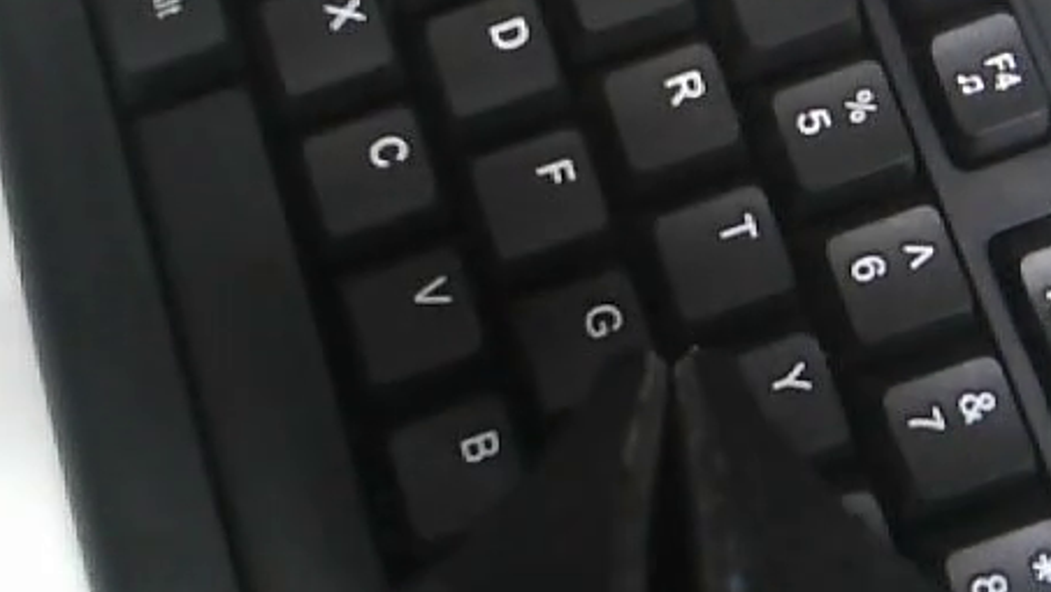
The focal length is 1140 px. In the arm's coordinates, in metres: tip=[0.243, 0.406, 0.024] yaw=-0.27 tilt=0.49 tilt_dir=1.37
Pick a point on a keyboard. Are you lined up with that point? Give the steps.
Keyboard: at (495, 33)
Going straight down, the gripper lands at: (669, 476)
Offset right in the image ≈ -0.023 m
Offset up in the image ≈ 0.054 m
Image right, in the arm's axes = (cos(yaw), sin(yaw)) = (cos(-0.27), sin(-0.27)) = (0.964, -0.267)
Image up, in the arm's axes = (-sin(yaw), cos(yaw)) = (0.267, 0.964)
Move = offset right × image right + offset up × image up = -0.023 × (0.964, -0.267) + 0.054 × (0.267, 0.964) = (-0.008, 0.058) m
Goal = tip + move = (0.243, 0.406) + (-0.008, 0.058) = (0.235, 0.464) m
Distance to move = √((-0.008)² + 0.058²) = 0.059 m
Lined up (within 0.02 m)? 0.059 ≥ 0.02, so no
